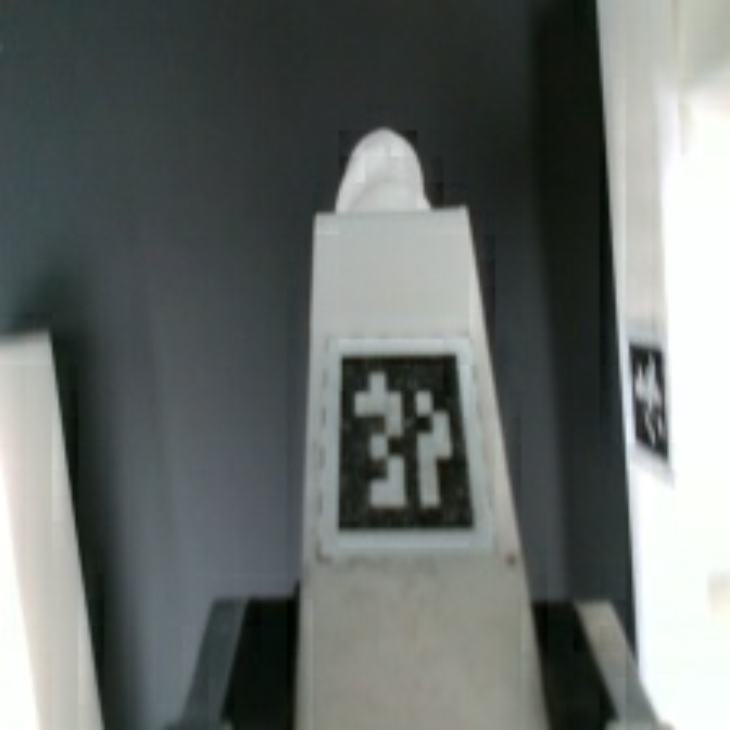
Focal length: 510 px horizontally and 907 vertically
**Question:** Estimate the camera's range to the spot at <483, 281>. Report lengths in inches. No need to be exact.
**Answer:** Depth: 7in.

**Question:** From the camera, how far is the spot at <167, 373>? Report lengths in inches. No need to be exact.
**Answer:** It's 7in away.

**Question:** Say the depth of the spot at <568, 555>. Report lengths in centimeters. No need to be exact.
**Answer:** Somewhere near 17cm.

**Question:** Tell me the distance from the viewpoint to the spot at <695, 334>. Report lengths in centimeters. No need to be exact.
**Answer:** Approximately 17cm.

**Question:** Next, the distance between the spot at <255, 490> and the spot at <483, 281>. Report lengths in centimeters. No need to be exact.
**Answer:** Somewhere around 9cm.

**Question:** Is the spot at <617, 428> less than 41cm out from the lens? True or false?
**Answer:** True.

